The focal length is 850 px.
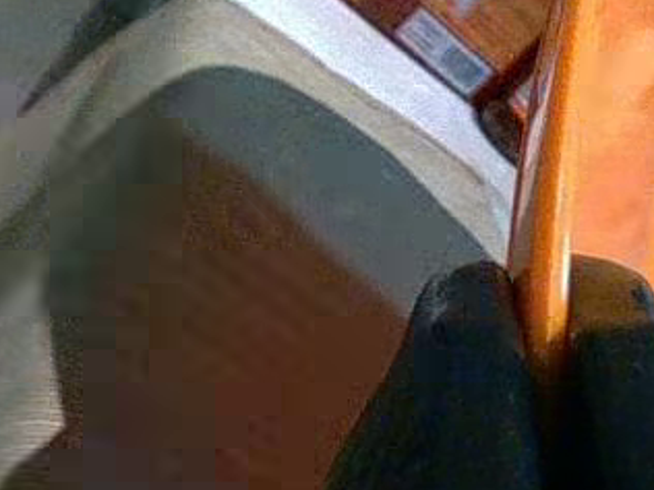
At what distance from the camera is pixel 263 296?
9.62 inches

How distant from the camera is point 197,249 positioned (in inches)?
9.60

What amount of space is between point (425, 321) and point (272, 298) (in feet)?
0.556

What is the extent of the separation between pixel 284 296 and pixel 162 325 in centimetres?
4.6

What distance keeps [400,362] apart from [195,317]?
0.150 meters

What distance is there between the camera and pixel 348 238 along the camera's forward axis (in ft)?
0.975

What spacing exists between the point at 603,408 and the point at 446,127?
16.89 inches

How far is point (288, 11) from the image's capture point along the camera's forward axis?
0.455 metres

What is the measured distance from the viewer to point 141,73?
328 millimetres

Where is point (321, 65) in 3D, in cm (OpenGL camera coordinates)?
(-0.2, 8.9, -41.8)

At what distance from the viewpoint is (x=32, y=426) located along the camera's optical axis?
0.180 meters

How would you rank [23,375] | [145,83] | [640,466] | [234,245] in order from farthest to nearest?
1. [145,83]
2. [234,245]
3. [23,375]
4. [640,466]

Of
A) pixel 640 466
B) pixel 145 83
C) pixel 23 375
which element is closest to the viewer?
pixel 640 466

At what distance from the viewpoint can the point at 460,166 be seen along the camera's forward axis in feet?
1.440

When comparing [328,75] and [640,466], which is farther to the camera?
[328,75]

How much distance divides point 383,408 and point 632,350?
0.022 meters

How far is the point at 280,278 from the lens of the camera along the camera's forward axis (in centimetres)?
25.6

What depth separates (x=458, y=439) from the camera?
0.063 m

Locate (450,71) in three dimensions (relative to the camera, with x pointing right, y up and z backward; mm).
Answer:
(78, 110, -527)

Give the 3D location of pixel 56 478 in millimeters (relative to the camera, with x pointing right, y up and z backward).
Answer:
(-51, -45, -170)

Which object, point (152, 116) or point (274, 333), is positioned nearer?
point (274, 333)

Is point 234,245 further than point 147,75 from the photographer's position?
No

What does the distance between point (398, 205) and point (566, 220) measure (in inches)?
10.69
